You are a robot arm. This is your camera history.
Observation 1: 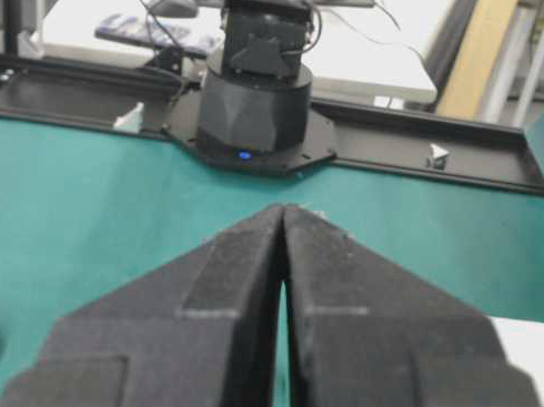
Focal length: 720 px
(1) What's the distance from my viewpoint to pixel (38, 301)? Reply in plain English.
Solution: Seen from the camera, pixel (38, 301) lies at a depth of 54.8 cm.
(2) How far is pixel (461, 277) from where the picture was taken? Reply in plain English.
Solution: The z-distance from the camera to pixel (461, 277) is 67.0 cm.
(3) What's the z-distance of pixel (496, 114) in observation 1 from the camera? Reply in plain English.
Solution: From where the picture was taken, pixel (496, 114) in observation 1 is about 250.8 cm away.
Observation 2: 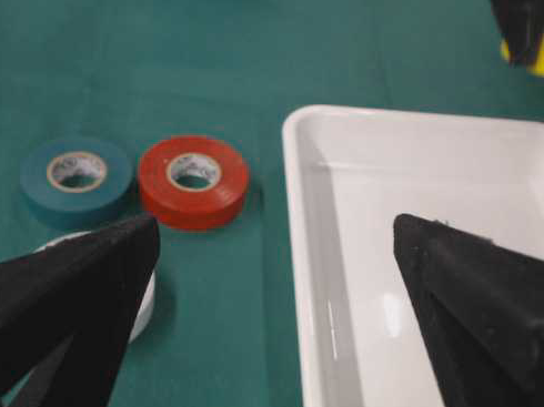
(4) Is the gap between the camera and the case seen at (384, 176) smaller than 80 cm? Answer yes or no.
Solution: yes
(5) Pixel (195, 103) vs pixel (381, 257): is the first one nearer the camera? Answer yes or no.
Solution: no
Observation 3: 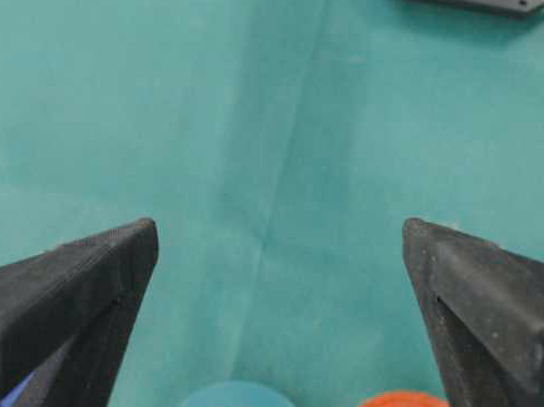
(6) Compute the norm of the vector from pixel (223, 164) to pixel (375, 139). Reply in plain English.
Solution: Going straight from pixel (223, 164) to pixel (375, 139) covers 8.3 cm.
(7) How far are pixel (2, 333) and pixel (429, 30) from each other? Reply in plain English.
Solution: From pixel (2, 333) to pixel (429, 30) it is 37.9 cm.
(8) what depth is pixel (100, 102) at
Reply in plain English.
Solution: In camera coordinates, pixel (100, 102) has a depth of 38.7 cm.
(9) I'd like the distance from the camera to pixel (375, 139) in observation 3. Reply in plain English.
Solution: Relative to the camera, pixel (375, 139) in observation 3 sits at a depth of 38.8 cm.
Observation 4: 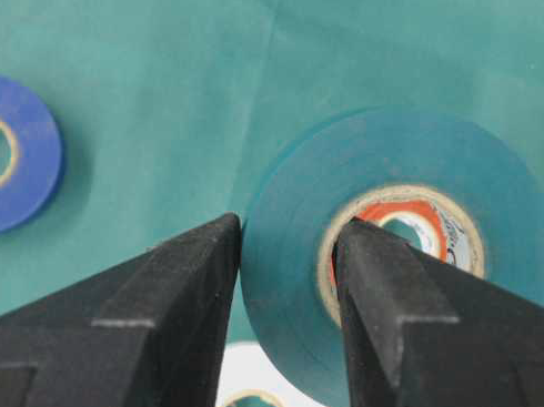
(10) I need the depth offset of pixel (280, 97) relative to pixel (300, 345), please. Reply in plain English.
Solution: How much farther pixel (280, 97) is than pixel (300, 345) from the camera: 20.6 cm.
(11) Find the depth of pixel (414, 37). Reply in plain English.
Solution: Judging by eye, pixel (414, 37) is 35.9 cm from the camera.
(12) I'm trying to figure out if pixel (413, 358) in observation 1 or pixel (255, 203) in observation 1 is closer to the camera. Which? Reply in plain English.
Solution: Of pixel (413, 358) in observation 1 and pixel (255, 203) in observation 1, nearest the camera position is pixel (413, 358) in observation 1.
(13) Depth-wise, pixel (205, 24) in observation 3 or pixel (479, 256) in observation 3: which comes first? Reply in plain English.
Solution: Of pixel (479, 256) in observation 3 and pixel (205, 24) in observation 3, the one nearer the lens is pixel (479, 256) in observation 3.
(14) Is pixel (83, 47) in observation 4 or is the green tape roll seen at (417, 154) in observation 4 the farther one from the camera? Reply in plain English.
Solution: Of pixel (83, 47) in observation 4 and the green tape roll seen at (417, 154) in observation 4, the more distant from the viewpoint is pixel (83, 47) in observation 4.
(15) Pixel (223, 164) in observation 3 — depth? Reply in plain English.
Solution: Seen from the camera, pixel (223, 164) in observation 3 lies at a depth of 37.5 cm.
